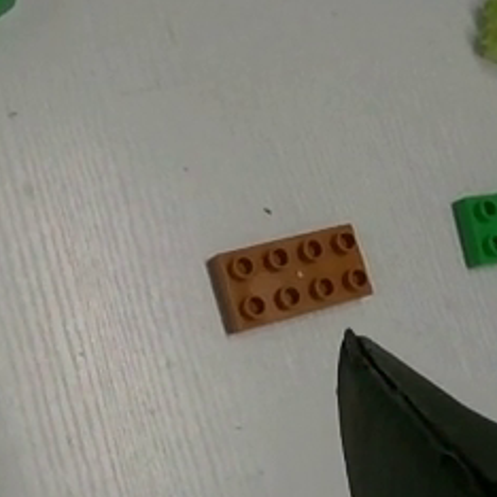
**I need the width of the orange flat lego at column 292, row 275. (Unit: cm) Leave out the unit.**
3.1

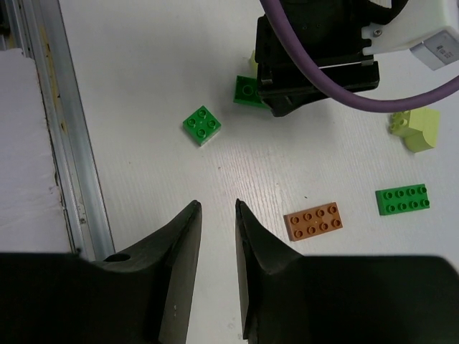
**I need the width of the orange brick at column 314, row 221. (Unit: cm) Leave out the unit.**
3.2

